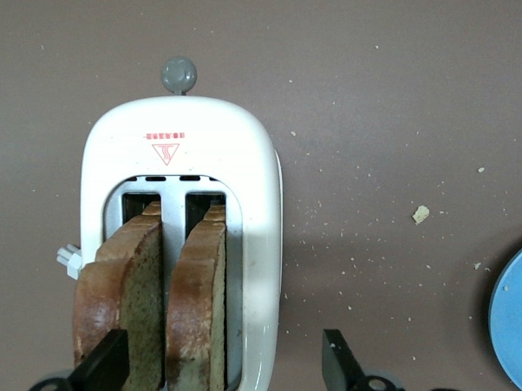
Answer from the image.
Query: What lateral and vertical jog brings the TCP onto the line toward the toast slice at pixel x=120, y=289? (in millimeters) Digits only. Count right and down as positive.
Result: -47, -28
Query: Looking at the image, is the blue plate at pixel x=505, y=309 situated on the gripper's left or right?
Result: right
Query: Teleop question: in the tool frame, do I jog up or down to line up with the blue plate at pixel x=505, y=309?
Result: down
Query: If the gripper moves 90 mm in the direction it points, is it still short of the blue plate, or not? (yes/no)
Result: Yes.
